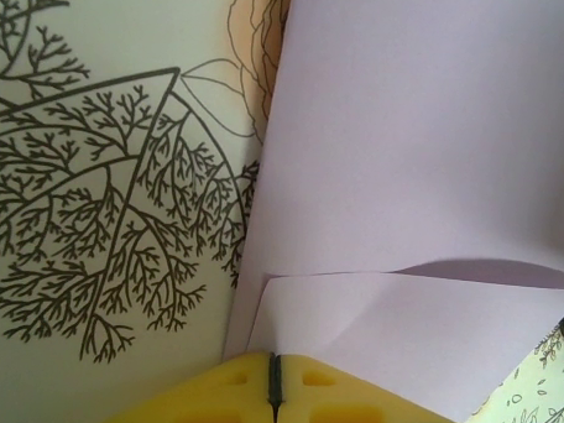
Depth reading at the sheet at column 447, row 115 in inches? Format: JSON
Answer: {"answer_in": 4.0}
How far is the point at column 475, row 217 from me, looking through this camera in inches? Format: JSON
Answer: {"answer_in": 4.5}
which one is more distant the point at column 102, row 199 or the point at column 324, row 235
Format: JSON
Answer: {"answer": "point at column 324, row 235"}
